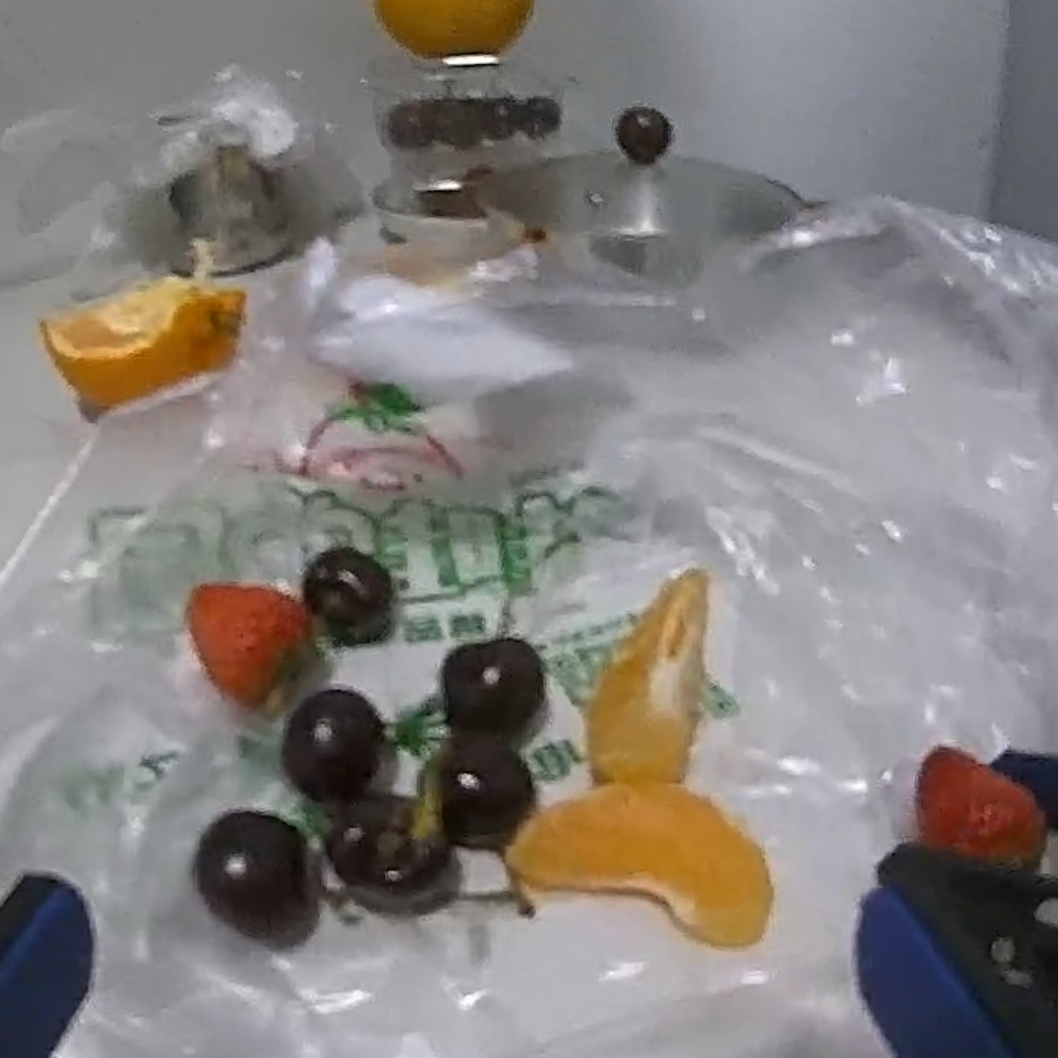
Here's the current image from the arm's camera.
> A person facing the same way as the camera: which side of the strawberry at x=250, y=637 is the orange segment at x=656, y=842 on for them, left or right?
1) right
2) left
1)
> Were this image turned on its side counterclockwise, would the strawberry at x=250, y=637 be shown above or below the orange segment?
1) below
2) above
1)
